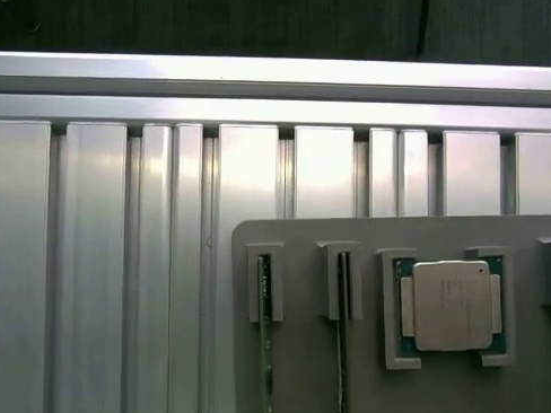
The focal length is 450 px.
[request] width check, the square silver processor located at column 448, row 296 vs 3 centimetres: is it wider
Write 1 for yes and 0 for no.
[reply] 1
